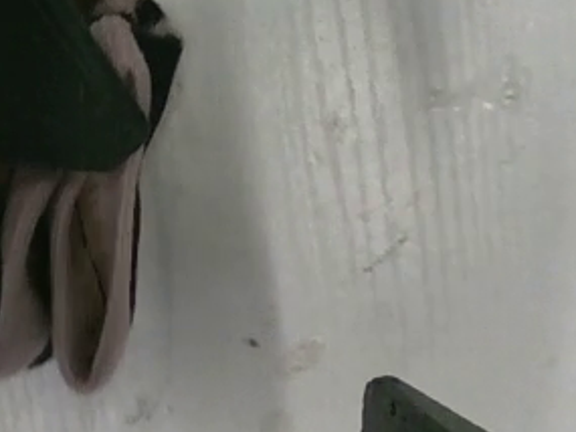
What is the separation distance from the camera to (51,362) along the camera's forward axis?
0.618ft

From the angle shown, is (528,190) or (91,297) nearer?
(91,297)

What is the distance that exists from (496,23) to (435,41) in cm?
1.3

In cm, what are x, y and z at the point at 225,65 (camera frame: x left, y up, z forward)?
(1.4, 3.1, 18.3)

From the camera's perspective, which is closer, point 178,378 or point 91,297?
point 91,297

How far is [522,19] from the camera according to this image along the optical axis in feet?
0.63

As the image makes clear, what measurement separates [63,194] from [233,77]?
0.152 feet

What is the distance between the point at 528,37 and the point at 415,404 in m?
0.10

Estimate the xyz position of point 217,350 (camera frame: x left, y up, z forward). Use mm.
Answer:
(16, -30, 194)

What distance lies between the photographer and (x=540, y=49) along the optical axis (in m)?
0.19

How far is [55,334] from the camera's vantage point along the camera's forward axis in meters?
0.16

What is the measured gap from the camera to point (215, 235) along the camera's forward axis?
0.19 m

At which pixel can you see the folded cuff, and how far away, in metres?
(45, 281), 0.161 metres

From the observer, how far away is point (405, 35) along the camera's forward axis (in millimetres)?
188

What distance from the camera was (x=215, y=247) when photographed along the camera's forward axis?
19.0 cm

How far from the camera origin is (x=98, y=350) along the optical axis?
162 millimetres

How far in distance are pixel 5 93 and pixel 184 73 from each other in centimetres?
5.0
